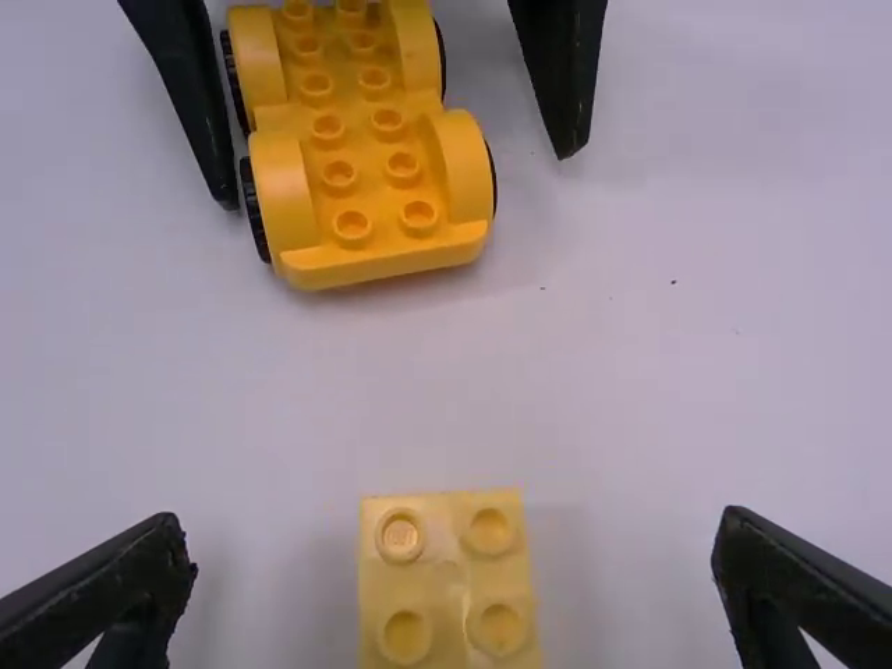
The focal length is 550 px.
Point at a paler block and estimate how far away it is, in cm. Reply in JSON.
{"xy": [448, 602], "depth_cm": 9.7}
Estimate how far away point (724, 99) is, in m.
0.202
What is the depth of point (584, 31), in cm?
14.5
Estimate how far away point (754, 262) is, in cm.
16.7
